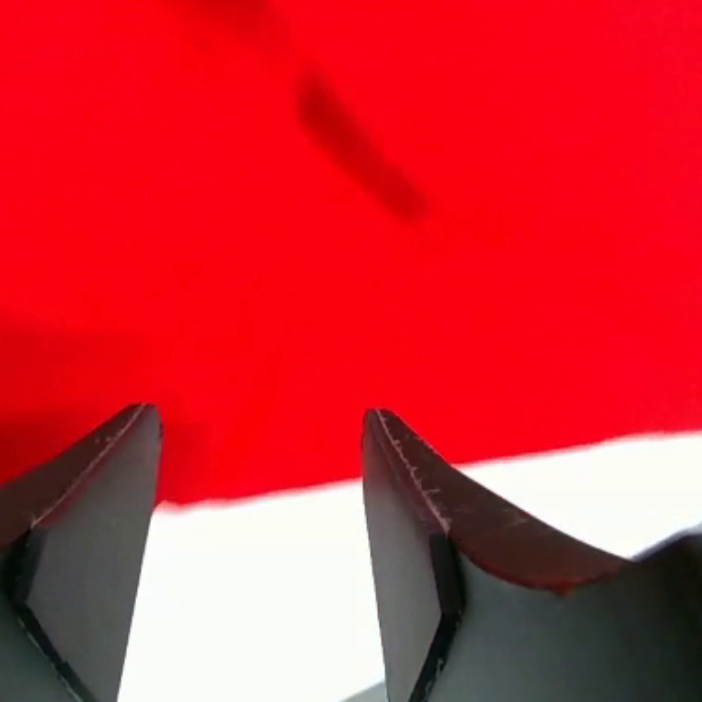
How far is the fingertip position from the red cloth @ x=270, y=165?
From the fingertips, the distance to the red cloth @ x=270, y=165 comes to 10.8 cm.
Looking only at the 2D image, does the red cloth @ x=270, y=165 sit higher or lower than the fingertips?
The red cloth @ x=270, y=165 is higher in the 2D image.
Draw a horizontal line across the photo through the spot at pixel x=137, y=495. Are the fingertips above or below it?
The fingertips appear above the spot at pixel x=137, y=495 in the photo.
